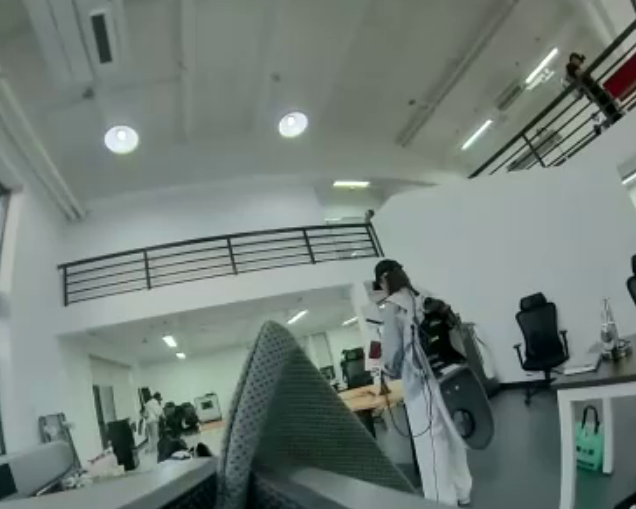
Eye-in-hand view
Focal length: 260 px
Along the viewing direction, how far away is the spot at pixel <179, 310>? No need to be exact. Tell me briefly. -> Close to 3.6 m.
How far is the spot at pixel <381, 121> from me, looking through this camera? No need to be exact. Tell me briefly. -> Somewhere near 6.2 m.
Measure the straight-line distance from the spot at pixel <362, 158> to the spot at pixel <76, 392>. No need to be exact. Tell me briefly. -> Looks like 7.5 m.
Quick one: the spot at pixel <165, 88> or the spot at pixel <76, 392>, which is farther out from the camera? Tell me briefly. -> That would be the spot at pixel <165, 88>.
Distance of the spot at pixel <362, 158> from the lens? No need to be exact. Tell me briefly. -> Around 6.4 m.
